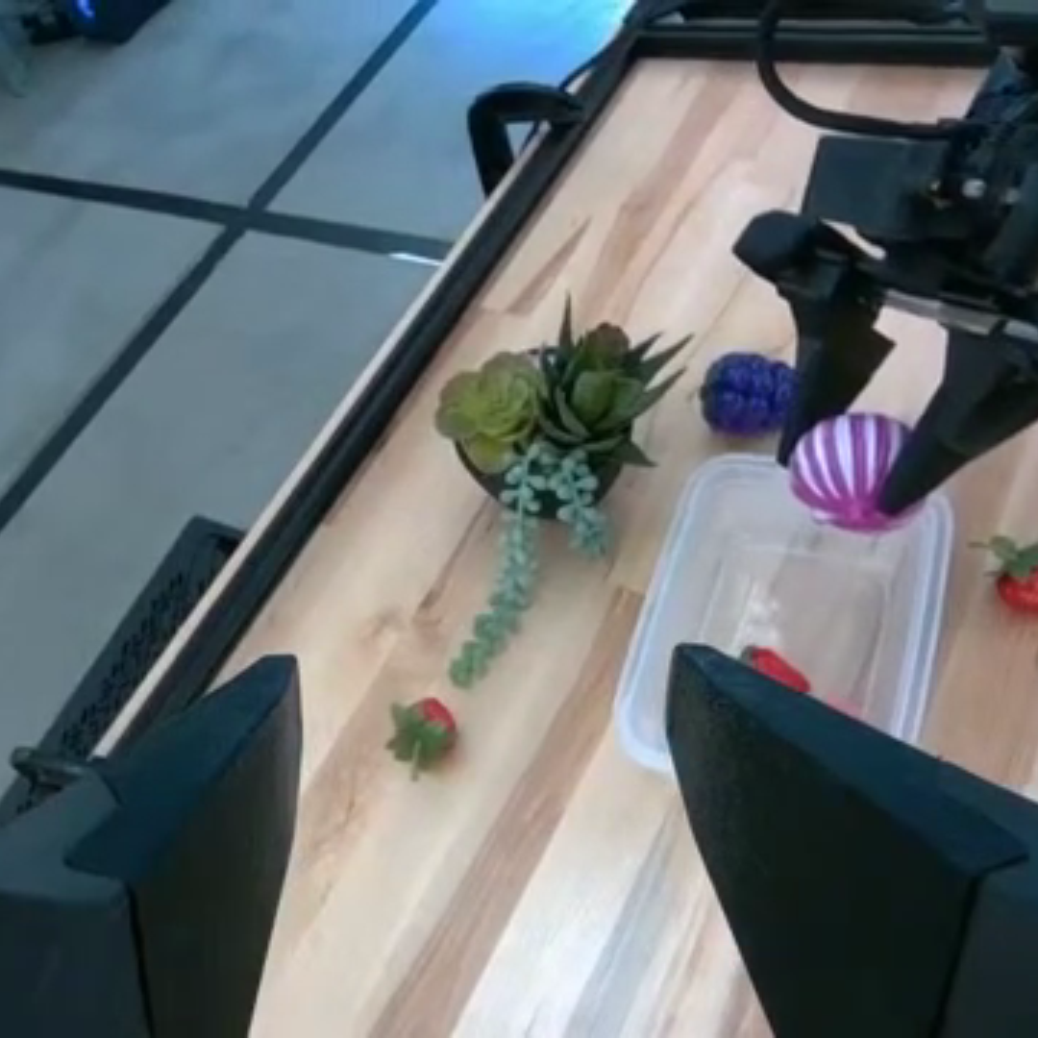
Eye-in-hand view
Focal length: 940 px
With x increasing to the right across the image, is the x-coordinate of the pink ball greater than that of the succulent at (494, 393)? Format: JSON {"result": "yes"}
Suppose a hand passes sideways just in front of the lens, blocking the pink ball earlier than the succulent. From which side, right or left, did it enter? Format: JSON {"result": "right"}
